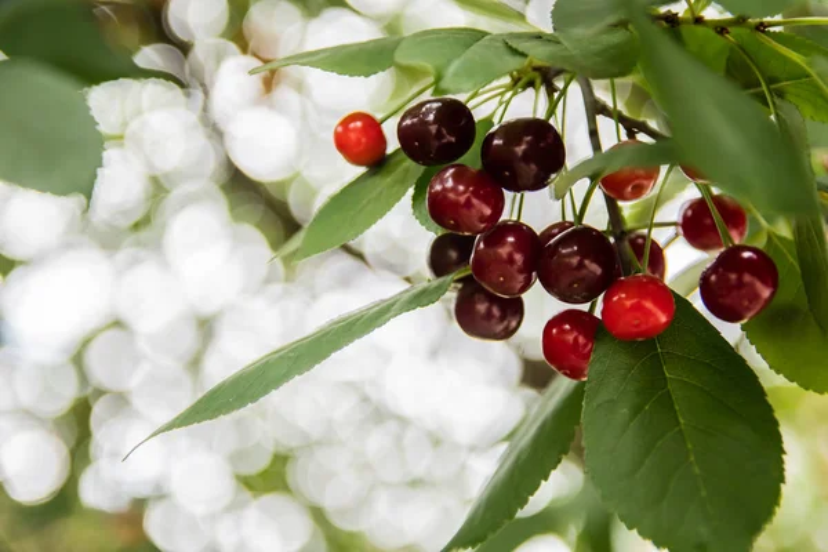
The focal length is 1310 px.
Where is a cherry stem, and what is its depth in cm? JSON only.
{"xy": [715, 214], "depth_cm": 32.3}
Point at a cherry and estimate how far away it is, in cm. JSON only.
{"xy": [523, 153], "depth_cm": 29.8}
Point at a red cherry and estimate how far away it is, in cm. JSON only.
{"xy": [738, 283], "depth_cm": 30.7}
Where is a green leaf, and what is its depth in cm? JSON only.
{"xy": [301, 355], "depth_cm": 31.0}
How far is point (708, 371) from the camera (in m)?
0.295
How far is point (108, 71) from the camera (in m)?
0.231
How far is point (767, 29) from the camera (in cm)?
29.9
